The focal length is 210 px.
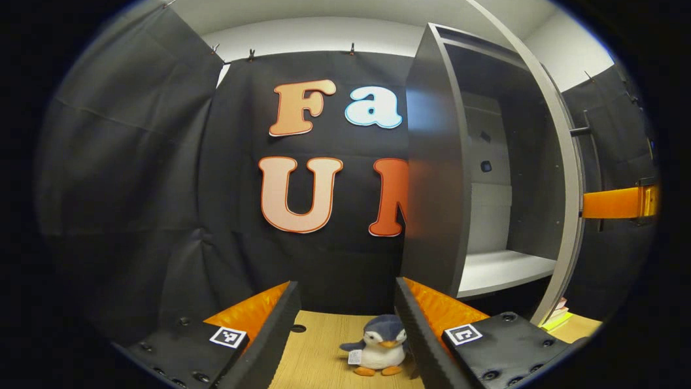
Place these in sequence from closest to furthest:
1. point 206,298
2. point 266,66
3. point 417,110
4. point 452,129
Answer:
point 452,129 → point 417,110 → point 206,298 → point 266,66

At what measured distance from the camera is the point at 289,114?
31.23 inches

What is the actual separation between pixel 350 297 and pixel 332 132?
72.5 cm

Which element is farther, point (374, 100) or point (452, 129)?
point (374, 100)

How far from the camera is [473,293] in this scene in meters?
0.26

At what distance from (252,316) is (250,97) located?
101.6 cm

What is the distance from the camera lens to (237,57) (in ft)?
2.83

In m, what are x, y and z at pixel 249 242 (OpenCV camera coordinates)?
(-0.387, 0.222, 0.764)

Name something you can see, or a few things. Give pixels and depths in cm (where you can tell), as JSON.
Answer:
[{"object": "wooden table", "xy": [313, 376]}, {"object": "grey cabinet", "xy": [436, 179], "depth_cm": 38.9}, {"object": "white shelf", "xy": [502, 270], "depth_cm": 32.7}, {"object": "small penguin plush", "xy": [378, 353]}]

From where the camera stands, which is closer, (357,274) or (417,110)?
(417,110)

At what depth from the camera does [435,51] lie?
32.2 cm

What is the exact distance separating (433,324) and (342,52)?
1.19m

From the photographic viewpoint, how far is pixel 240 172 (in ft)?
2.60

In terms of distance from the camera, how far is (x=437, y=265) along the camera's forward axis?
0.34 m

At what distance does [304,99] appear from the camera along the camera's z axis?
80.5 cm

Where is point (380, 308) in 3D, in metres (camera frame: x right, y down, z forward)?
(0.137, 0.506, 0.701)

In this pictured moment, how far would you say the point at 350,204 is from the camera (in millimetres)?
736

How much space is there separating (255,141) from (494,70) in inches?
36.06
